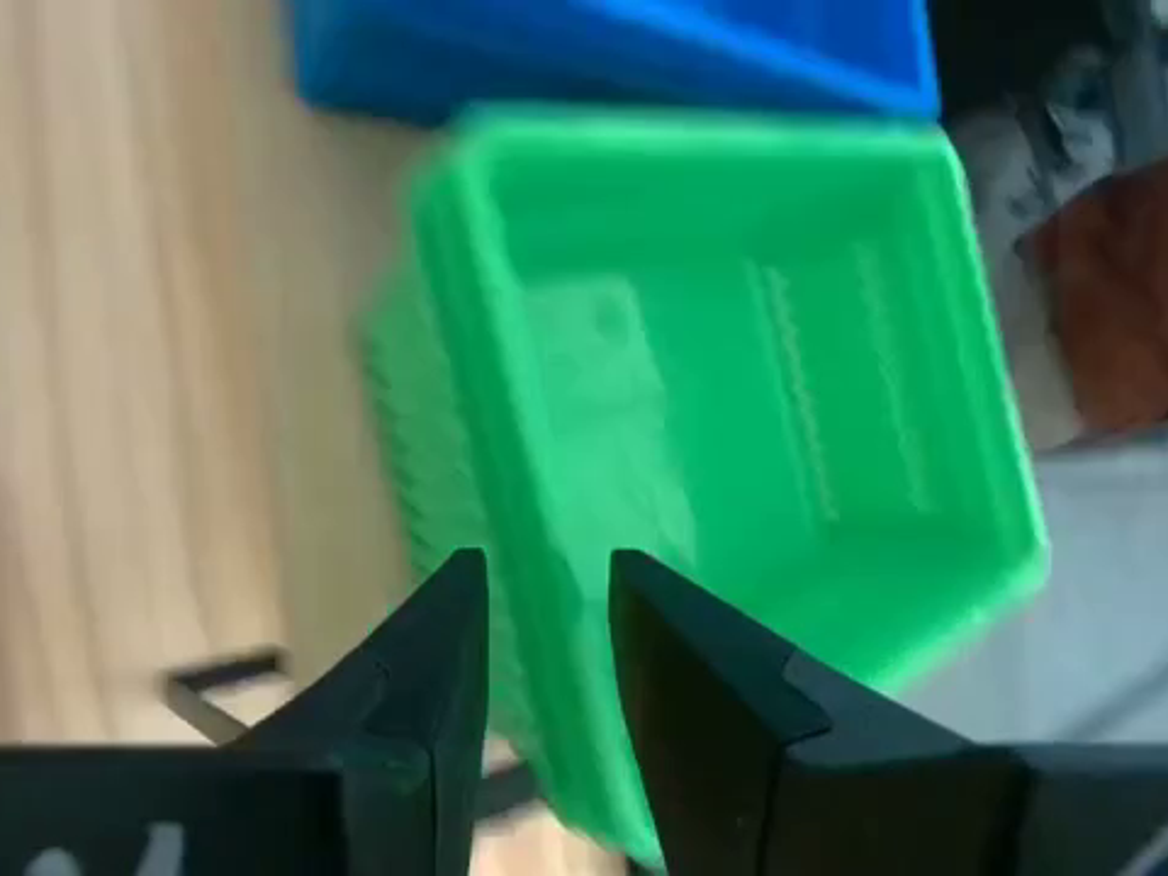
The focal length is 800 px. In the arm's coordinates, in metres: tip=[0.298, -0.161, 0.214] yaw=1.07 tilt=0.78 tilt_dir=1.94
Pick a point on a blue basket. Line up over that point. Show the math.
Blue basket: pixel (400, 59)
Spot straight below the gripper: (501, 581)
Gap right in the picture ~ -0.010 m
Gap up in the picture ~ 0.102 m
Picture right, in the arm's axes = (cos(yaw), sin(yaw)) = (cos(1.07), sin(1.07)) = (0.480, 0.877)
Picture up, in the arm's axes = (-sin(yaw), cos(yaw)) = (-0.877, 0.480)
Move = gap right * picture right + gap up * picture up = -0.010 * (0.480, 0.877) + 0.102 * (-0.877, 0.480) = (-0.094, 0.040) m
Goal = tip + move = (0.298, -0.161) + (-0.094, 0.040) = (0.204, -0.121) m
Length of the move = sqrt((-0.094)**2 + 0.040**2) = 0.102 m
Lined up before the move (within 0.02 m)? 0.102 >= 0.02, so no
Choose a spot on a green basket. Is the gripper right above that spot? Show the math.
Green basket: pixel (687, 361)
Spot straight below the gripper: (501, 581)
Gap right in the picture ~ 0.087 m
Gap up in the picture ~ 0.061 m
Picture right, in the arm's axes = (cos(yaw), sin(yaw)) = (cos(1.07), sin(1.07)) = (0.480, 0.877)
Picture up, in the arm's axes = (-sin(yaw), cos(yaw)) = (-0.877, 0.480)
Move = gap right * picture right + gap up * picture up = 0.087 * (0.480, 0.877) + 0.061 * (-0.877, 0.480) = (-0.012, 0.106) m
Goal = tip + move = (0.298, -0.161) + (-0.012, 0.106) = (0.286, -0.055) m
Length of the move = sqrt((-0.012)**2 + 0.106**2) = 0.107 m
Lined up (within 0.02 m)? 0.107 >= 0.02, so no
